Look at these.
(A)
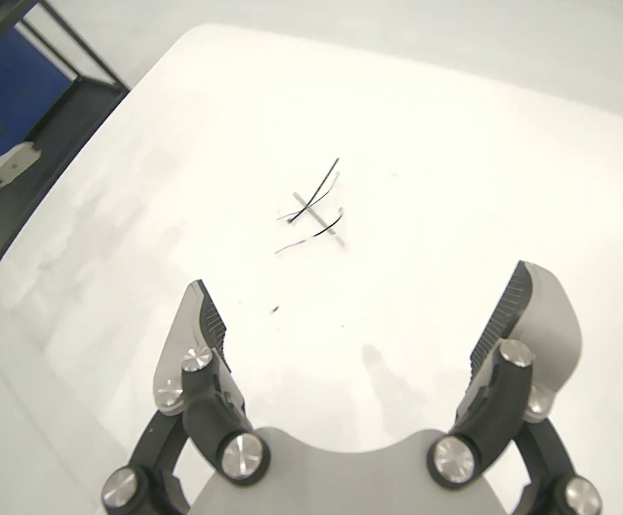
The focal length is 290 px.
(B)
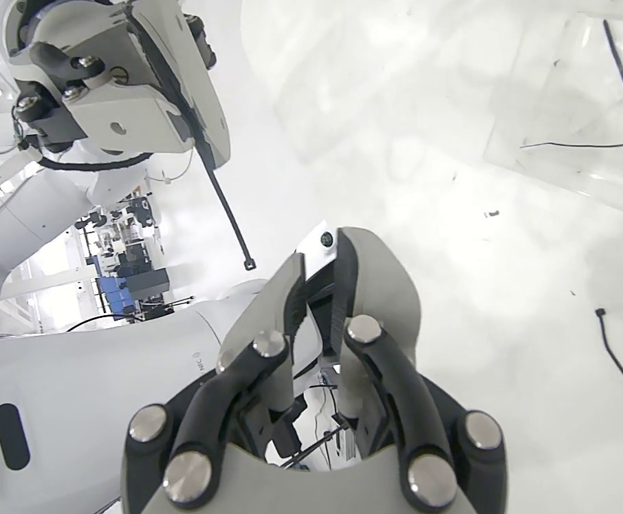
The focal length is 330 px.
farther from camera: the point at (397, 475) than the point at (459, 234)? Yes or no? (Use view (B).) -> no
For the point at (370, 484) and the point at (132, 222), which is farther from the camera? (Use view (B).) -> Of the point at (370, 484) and the point at (132, 222), the one farther from the camera is the point at (132, 222).
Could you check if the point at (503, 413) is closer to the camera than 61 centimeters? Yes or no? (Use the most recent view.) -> yes
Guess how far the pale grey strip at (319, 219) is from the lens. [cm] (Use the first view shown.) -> The distance between the lens and the pale grey strip at (319, 219) is 34.8 centimeters.
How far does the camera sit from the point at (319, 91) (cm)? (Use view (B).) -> The range from the camera to the point at (319, 91) is 38.5 centimeters.
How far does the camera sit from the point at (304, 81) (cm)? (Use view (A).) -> The distance between the lens and the point at (304, 81) is 44.3 centimeters.
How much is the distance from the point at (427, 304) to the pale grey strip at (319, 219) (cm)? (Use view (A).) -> The pale grey strip at (319, 219) lies at a distance from the point at (427, 304) of about 15.9 centimeters.
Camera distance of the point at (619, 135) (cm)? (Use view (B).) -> The estimated depth of the point at (619, 135) from the camera is 18.1 centimeters.
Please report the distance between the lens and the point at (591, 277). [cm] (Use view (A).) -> The photo places the point at (591, 277) at a depth of 23.9 centimeters.
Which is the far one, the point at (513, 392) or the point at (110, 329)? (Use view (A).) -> Measured from the camera, the farther of the point at (513, 392) and the point at (110, 329) is the point at (110, 329).
